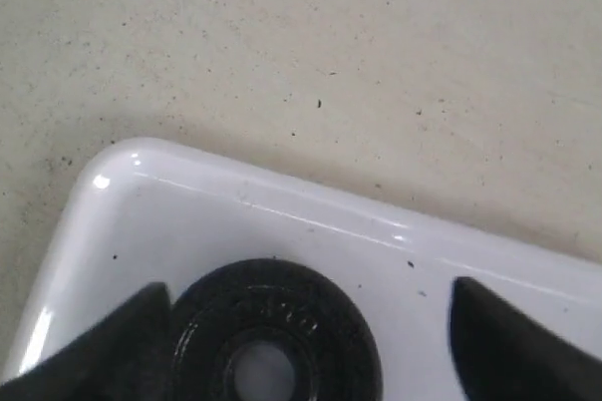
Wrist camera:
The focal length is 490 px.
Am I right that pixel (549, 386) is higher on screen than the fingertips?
no
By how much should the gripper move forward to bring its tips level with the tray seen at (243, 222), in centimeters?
9.8
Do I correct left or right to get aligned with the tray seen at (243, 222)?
left
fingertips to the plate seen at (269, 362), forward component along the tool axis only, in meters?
0.064
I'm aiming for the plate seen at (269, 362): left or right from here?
left
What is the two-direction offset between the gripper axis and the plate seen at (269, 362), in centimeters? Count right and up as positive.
[-1.8, -6.7]
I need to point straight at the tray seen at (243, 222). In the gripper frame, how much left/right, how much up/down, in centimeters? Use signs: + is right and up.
[-3.1, -2.0]
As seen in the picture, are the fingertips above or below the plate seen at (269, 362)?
above
